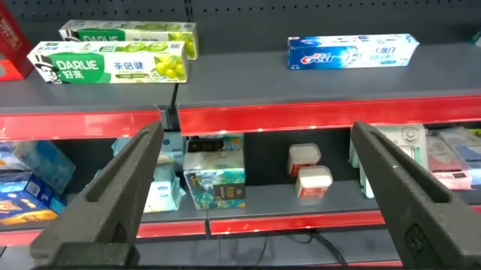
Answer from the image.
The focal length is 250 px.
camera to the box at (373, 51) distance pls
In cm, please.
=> 37.3 cm
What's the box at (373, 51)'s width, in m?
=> 0.049 m
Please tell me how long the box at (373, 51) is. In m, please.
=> 0.189 m
